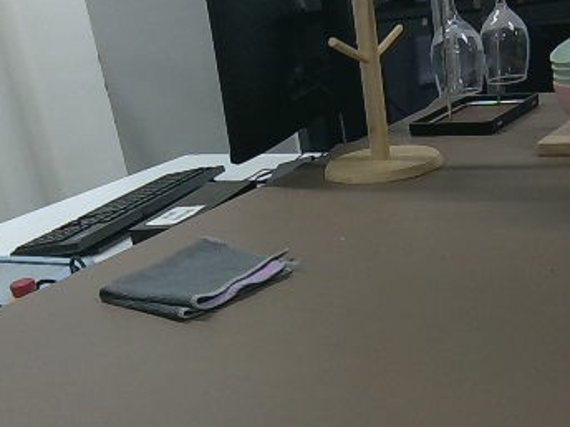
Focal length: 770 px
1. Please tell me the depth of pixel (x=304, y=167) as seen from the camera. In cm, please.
104.9 centimeters
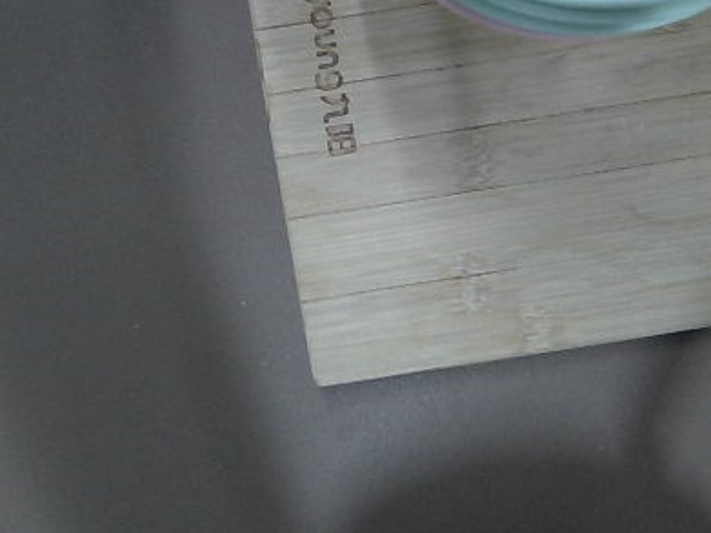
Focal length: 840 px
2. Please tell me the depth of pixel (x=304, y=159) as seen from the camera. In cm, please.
29.5 centimeters
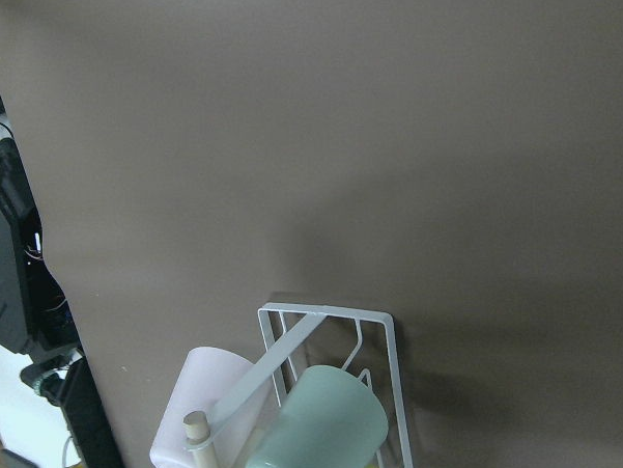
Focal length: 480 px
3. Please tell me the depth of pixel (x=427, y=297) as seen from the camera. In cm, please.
38.4 centimeters
